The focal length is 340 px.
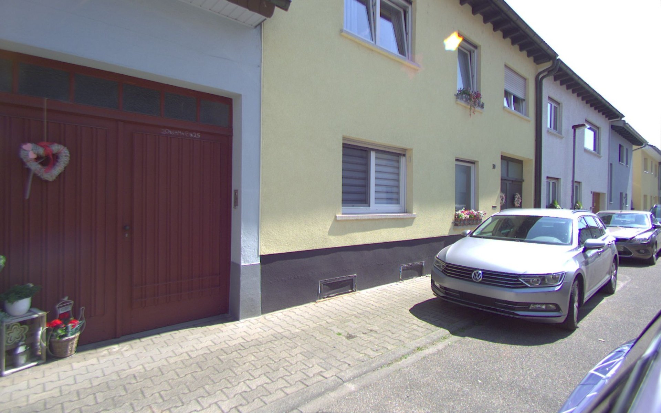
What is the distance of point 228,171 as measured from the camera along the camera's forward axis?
15.1 ft

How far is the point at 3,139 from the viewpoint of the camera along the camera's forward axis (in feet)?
10.4

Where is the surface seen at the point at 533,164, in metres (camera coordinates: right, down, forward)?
(6.78, -1.20, 11.17)

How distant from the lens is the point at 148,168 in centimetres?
396

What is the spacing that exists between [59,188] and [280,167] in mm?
2477

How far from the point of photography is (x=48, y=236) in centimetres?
336

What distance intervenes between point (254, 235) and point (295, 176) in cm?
104

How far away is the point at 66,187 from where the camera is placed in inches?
136

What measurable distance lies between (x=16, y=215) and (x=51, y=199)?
0.97 feet

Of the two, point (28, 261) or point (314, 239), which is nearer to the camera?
point (28, 261)

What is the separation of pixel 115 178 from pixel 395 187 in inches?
199

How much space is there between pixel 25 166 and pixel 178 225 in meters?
1.53

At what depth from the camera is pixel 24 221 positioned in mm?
3256

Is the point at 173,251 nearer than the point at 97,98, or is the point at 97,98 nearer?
the point at 97,98

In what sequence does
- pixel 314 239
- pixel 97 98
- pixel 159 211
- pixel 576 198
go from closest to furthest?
1. pixel 97 98
2. pixel 159 211
3. pixel 314 239
4. pixel 576 198

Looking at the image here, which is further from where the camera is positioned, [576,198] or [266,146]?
[576,198]

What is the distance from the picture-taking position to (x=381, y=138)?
20.3 ft

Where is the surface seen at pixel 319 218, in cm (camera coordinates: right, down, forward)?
(-10, 23, 528)

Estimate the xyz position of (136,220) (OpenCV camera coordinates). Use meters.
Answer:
(-2.15, 0.20, 3.86)

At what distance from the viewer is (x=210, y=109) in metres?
4.42

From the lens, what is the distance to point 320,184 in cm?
527

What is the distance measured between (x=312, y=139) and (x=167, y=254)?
2.52 metres

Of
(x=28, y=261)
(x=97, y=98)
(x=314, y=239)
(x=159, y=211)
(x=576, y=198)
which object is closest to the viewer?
(x=28, y=261)
